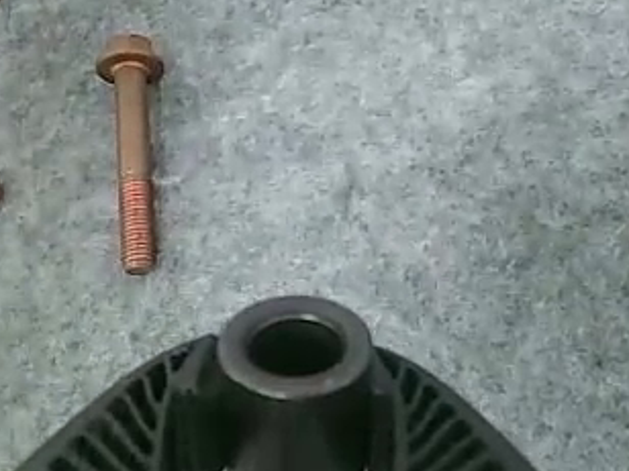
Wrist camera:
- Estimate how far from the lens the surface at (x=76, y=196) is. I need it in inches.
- about 11.4 inches
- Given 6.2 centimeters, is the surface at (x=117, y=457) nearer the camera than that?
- no
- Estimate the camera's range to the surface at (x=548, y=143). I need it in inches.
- about 9.7 inches
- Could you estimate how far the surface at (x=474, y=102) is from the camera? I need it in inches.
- about 10.1 inches
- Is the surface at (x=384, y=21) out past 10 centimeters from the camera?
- yes
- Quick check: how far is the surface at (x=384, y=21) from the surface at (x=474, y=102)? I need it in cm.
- about 4.1 centimeters
